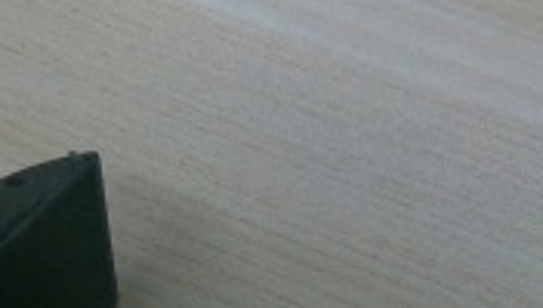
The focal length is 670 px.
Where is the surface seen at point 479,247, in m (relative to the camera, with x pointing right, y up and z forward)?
(0.032, -0.014, 0.099)

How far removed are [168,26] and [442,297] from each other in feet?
0.22

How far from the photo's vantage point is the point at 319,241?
4.04 inches

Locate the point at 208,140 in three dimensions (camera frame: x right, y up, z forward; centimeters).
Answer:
(-1.0, 0.2, 11.3)

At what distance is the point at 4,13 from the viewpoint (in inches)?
5.09

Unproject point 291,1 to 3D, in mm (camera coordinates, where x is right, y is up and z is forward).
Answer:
(4, 28, 122)

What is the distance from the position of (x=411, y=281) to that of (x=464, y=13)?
5.0 centimetres

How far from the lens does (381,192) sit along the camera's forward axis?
10.5cm

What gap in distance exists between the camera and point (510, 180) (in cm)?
10.2

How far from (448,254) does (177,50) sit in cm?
5.9

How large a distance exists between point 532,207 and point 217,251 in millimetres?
49

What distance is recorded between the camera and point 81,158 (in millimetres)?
83

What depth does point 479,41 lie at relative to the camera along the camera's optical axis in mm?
114

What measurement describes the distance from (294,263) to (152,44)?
0.05 metres

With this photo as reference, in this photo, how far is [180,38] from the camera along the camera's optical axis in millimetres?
122

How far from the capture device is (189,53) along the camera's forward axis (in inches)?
4.74

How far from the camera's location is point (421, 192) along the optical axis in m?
0.10
